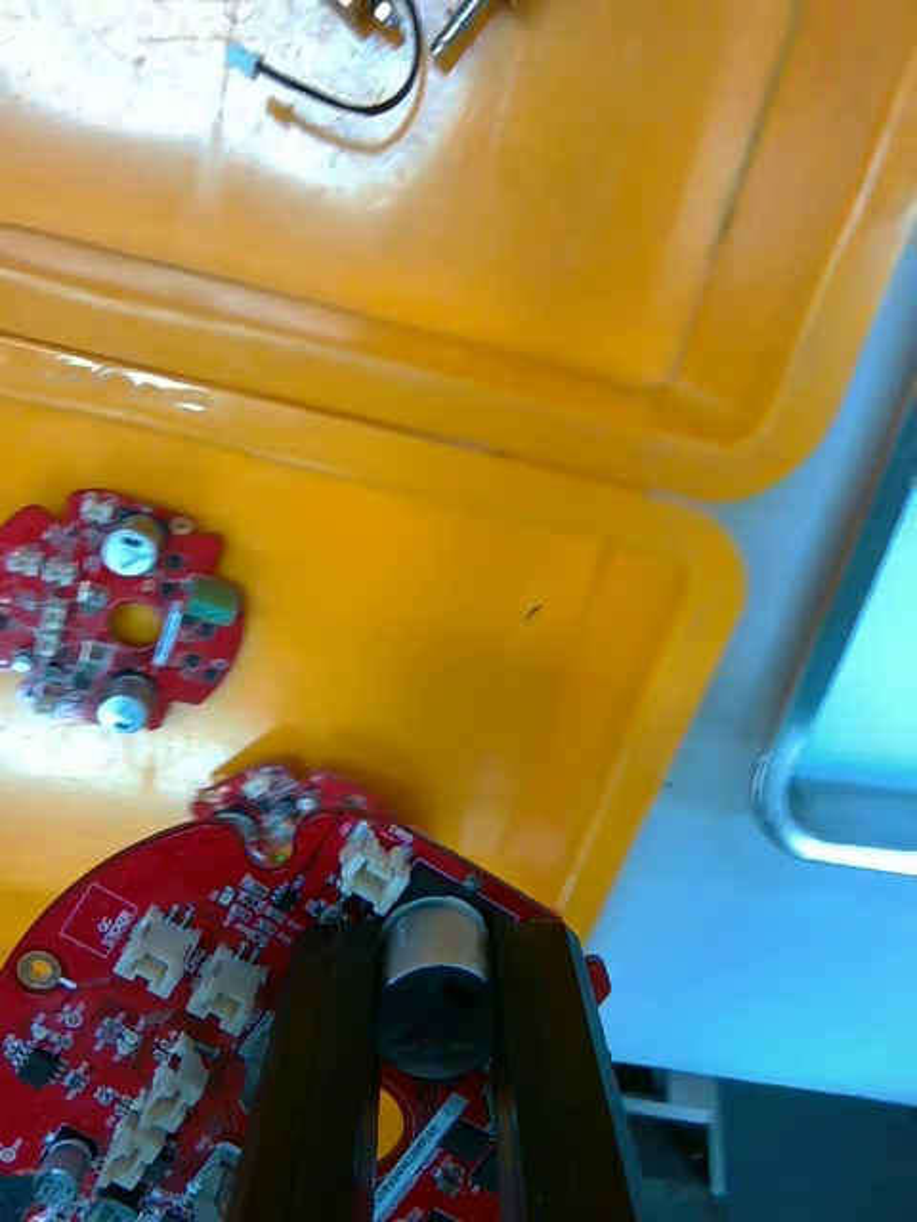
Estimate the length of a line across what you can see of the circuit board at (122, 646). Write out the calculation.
Real size ~ 8.4 cm
Endpoints: (122, 495), (122, 732)
Size in the image = 732 - 495 = 237 px
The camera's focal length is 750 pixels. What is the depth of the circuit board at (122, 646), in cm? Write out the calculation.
Depth = focal length * real size / size in the image = 750 * 8.4 / 237 = 26.6 cm
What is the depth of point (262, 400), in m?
0.18
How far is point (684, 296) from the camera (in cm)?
23.4
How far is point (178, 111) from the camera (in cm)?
21.3
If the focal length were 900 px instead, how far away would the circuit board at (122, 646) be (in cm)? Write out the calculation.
Depth = focal length * real size / size in the image = 900 * 8.4 / 237 = 31.9 cm
